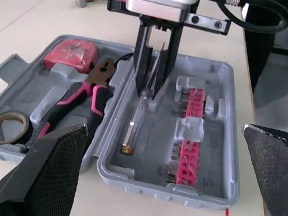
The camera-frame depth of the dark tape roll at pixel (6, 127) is 22.7 centimeters.
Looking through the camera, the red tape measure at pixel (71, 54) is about 29.8 centimeters away.
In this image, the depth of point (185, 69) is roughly 31.0 centimeters.
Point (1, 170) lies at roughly 20.2 centimeters from the camera.
